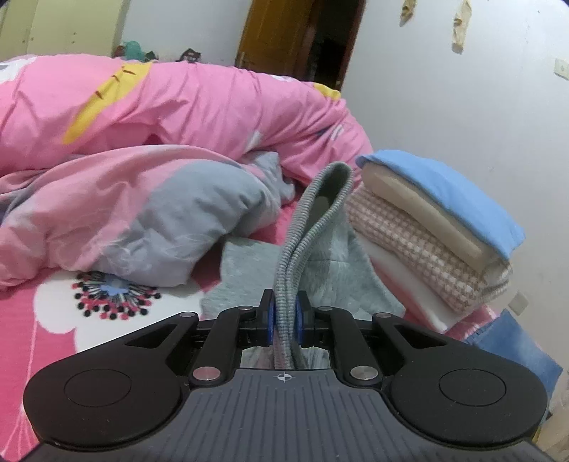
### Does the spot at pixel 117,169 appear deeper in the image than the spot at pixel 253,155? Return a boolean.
False

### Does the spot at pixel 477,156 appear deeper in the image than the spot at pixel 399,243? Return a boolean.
True

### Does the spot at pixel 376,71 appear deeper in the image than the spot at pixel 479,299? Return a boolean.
True

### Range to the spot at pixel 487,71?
Maybe 85.0 cm.

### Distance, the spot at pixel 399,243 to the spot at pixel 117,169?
That's roughly 39.2 cm.

